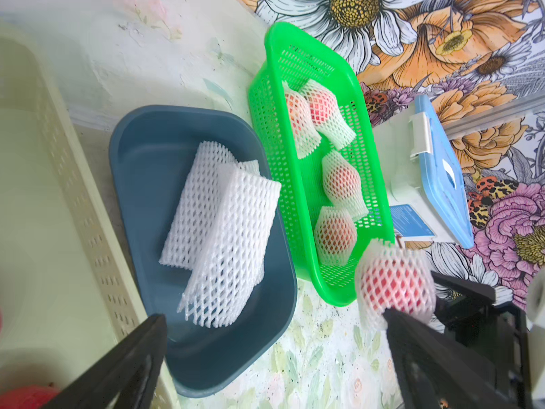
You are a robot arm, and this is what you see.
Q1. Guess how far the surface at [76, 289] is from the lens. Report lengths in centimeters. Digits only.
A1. 20.1

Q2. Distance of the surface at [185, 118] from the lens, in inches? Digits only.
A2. 9.3

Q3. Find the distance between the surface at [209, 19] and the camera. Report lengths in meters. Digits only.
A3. 0.350

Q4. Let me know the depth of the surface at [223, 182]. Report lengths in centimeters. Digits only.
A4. 24.7

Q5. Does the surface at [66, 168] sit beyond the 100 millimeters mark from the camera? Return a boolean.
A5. True

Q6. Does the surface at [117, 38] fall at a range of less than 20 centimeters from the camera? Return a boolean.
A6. False

